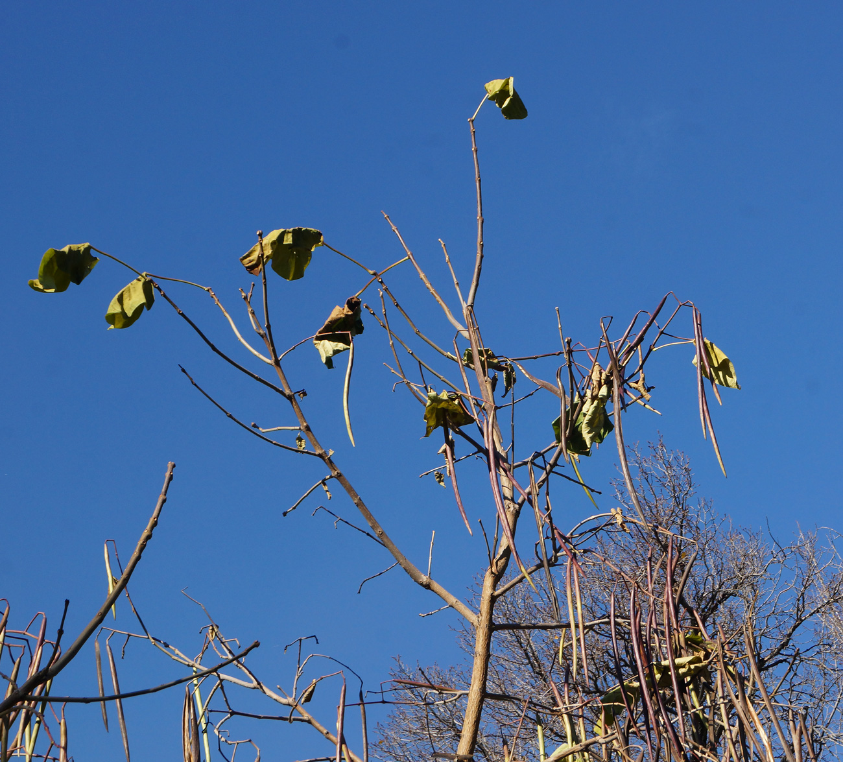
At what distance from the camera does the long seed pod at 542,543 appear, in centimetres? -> 216.3 cm
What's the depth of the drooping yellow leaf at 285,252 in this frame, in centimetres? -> 270.8 cm
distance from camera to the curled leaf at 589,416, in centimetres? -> 242.8 cm
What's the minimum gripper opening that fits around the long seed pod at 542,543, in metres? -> 0.009 m
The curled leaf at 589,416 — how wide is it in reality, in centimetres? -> 10.1 cm
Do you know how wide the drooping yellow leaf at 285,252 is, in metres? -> 0.118 m
